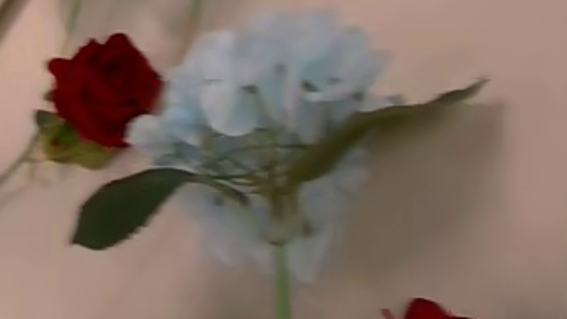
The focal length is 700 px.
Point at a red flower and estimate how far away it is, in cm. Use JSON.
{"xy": [99, 92], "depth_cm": 50.4}
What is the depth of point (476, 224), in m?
0.323
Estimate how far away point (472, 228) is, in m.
0.324
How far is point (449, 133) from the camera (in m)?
0.352
